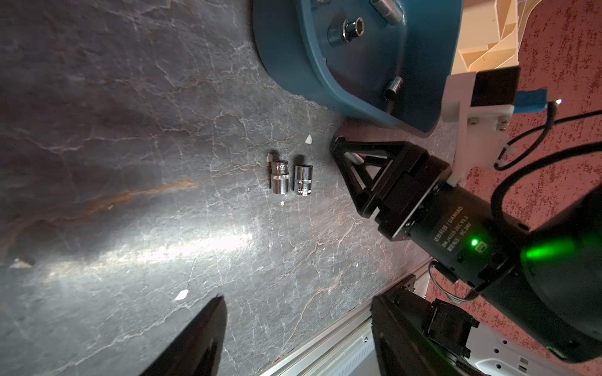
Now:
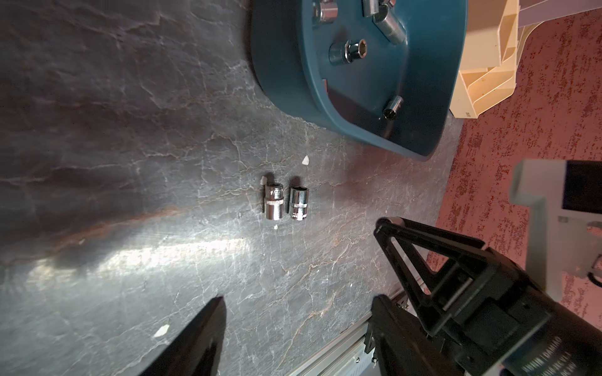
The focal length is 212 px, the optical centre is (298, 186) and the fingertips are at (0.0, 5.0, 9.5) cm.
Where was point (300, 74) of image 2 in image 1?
[302, 51]
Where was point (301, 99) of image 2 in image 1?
[304, 74]
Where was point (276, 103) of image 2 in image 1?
[279, 82]
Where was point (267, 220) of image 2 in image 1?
[274, 195]
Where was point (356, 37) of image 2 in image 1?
[354, 17]
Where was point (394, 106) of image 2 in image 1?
[394, 86]
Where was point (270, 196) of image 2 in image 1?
[276, 172]
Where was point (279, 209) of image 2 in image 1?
[285, 184]
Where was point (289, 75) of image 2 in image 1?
[292, 53]
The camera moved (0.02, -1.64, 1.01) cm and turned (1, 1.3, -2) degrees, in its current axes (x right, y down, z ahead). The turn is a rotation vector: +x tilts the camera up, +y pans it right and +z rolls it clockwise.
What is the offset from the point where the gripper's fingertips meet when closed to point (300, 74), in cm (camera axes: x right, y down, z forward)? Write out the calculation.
Match in image 1: (302, 51)
Lens distortion: small, but non-square pixels can throw off triangulation
Depth ≈ 10.3 cm
Right of the camera ≈ 0.1 cm
Down from the camera ≈ -5.1 cm
From the fingertips = (right, down, depth) - fingertips = (0.1, -5.1, 10.3) - (0.0, 5.0, 9.5) = (0.1, -10.1, 0.8) cm
Between the fingers? no
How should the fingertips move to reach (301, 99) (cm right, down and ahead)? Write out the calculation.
Match in image 1: (304, 74)
Lens distortion: small, but non-square pixels can throw off triangulation
Depth ≈ 11.8 cm
Right of the camera ≈ 0.2 cm
Down from the camera ≈ -4.5 cm
From the fingertips = (right, down, depth) - fingertips = (0.2, -4.5, 11.8) - (0.0, 5.0, 9.5) = (0.2, -9.5, 2.3) cm
Between the fingers? no
